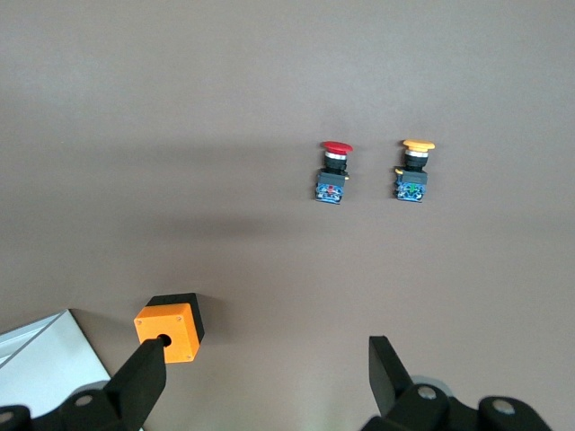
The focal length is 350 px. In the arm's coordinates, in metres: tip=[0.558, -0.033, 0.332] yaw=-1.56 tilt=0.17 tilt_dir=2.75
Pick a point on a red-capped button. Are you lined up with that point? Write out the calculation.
Red-capped button: at (340, 148)
Going straight down, the gripper lands at: (294, 196)
Error right in the image ≈ 0.058 m
Error up in the image ≈ 0.067 m
Image right, in the arm's axes = (cos(yaw), sin(yaw)) = (cos(-1.56), sin(-1.56)) = (0.011, -1.000)
Image up, in the arm's axes = (-sin(yaw), cos(yaw)) = (1.000, 0.011)
Move = error right × image right + error up × image up = 0.058 × (0.011, -1.000) + 0.067 × (1.000, 0.011) = (0.068, -0.057) m
Target = tip + move = (0.558, -0.033) + (0.068, -0.057) = (0.626, -0.090) m
Distance to move = √(0.068² + (-0.057)²) = 0.089 m
Lined up (within 0.02 m)? 0.089 ≥ 0.02, so no
